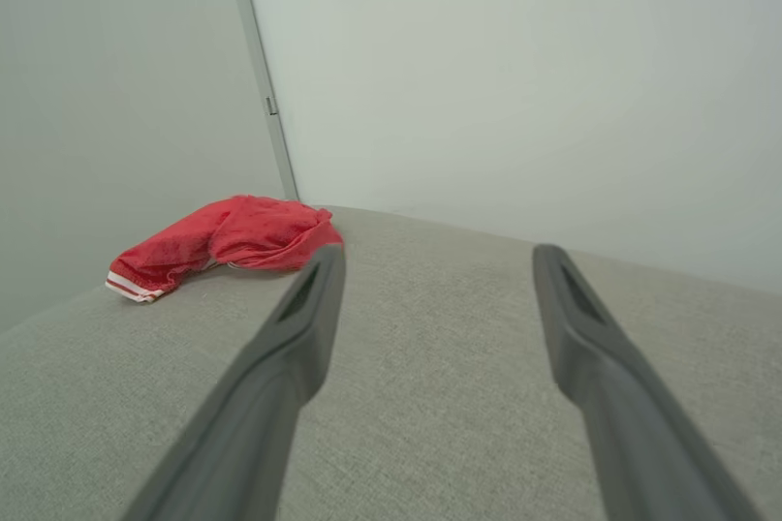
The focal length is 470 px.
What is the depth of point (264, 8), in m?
0.902
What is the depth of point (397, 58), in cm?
75.7
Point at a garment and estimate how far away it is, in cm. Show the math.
Pixel: (230, 238)
Edges: (108, 267), (331, 219)
Size in pixels = sqrt((331 - 108)^2 + (267 - 219)^2) = 228 px
Real size ≈ 22.0 cm
Distance = focal length * real size / size in pixels = 470 * 22.0 / 228 = 45.4 cm
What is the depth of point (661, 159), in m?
0.566
